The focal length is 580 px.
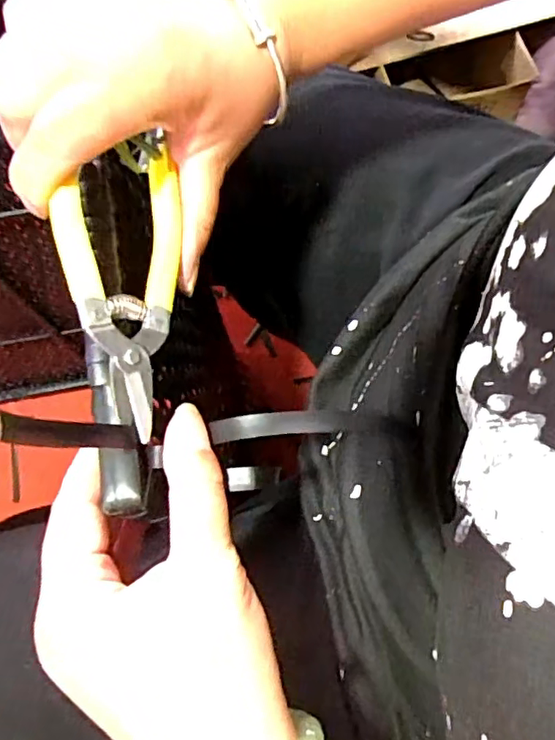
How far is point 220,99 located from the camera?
0.229 metres

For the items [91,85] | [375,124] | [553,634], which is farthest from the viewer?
[375,124]

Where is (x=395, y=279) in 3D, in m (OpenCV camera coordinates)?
(0.078, -0.060, 0.381)

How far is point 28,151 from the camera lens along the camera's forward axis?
0.674 ft

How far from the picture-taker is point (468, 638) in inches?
6.88

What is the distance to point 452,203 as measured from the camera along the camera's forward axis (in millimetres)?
377

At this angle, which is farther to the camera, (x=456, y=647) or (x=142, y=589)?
(x=142, y=589)

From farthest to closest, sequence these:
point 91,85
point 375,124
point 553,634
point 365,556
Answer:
point 375,124, point 365,556, point 91,85, point 553,634

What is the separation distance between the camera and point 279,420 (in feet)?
0.744

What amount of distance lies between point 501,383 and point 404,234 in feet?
0.675

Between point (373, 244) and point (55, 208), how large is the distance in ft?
0.772

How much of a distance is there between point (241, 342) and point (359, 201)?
1.733 feet

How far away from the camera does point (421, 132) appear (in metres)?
0.397

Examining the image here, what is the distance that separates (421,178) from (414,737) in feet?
1.053

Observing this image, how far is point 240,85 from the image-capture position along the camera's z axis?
0.234 metres

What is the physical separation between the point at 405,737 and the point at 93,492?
182mm

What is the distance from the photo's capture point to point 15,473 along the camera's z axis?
87.9 cm

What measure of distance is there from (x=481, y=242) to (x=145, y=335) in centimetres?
18.3

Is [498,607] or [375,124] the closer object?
[498,607]

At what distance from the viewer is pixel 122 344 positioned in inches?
8.84

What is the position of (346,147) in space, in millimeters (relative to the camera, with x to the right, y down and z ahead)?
(48, -153, 395)

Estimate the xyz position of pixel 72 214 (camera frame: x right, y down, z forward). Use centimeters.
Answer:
(-7.6, -5.8, 21.9)

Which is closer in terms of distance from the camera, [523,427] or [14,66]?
[523,427]
